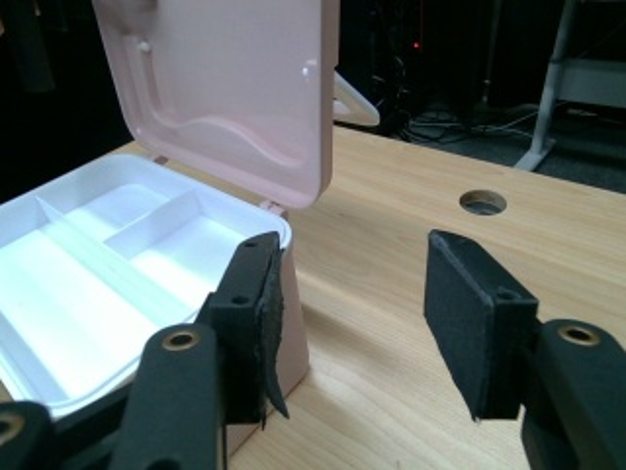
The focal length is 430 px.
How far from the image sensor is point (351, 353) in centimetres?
33.6

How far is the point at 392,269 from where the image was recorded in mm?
402

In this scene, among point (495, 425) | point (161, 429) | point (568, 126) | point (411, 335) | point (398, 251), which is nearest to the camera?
point (161, 429)

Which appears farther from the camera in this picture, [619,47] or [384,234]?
[619,47]

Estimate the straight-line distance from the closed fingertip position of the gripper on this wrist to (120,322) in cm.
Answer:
18.7

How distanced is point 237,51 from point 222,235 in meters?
0.121

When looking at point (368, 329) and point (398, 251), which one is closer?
point (368, 329)

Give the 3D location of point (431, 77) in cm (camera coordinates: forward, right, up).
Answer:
(213.2, 59.9, 79.6)

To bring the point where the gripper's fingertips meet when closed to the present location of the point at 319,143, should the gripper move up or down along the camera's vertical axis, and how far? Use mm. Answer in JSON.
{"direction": "up", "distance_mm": 55}

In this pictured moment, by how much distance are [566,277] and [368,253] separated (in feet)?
0.580

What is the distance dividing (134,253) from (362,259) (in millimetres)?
213

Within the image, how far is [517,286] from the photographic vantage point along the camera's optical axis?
0.073 meters

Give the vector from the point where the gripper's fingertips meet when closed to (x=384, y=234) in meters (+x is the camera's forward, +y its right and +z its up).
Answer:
(0.332, 0.064, 0.008)

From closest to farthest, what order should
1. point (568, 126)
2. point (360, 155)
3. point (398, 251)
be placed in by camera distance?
point (398, 251)
point (360, 155)
point (568, 126)

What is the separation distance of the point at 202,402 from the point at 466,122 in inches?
82.70

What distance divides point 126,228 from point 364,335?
0.198 meters

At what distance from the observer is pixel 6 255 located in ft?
1.018

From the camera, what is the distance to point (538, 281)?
0.367 m

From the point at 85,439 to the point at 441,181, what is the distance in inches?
19.37

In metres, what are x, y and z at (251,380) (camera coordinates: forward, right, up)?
(0.074, -0.011, -0.025)

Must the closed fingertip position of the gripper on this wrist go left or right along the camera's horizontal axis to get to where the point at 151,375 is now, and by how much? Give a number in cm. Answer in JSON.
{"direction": "left", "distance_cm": 3.3}

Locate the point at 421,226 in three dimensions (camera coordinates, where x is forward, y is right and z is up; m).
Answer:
(0.446, 0.114, 0.009)

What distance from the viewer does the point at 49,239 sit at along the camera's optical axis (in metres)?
0.321

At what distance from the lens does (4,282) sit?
288mm

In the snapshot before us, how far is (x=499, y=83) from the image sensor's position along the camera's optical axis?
202.6cm

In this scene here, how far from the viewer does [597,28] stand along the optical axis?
5.506 feet

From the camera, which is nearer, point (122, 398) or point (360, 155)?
point (122, 398)
